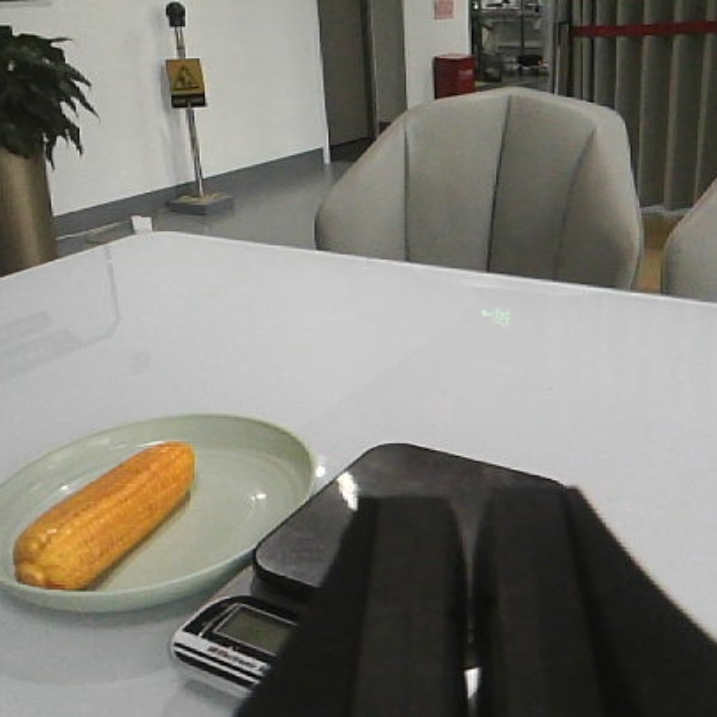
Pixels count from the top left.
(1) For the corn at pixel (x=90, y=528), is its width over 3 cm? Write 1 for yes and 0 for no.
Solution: 1
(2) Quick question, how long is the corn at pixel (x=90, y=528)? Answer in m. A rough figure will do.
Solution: I'd put the corn at pixel (x=90, y=528) at 0.12 m.
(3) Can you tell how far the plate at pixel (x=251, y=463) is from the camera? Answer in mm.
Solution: It's about 591 mm away.
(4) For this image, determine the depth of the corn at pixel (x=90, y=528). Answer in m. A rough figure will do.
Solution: It's 0.47 m away.
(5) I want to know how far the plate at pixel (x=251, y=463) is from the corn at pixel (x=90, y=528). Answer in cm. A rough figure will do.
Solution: About 13 cm.
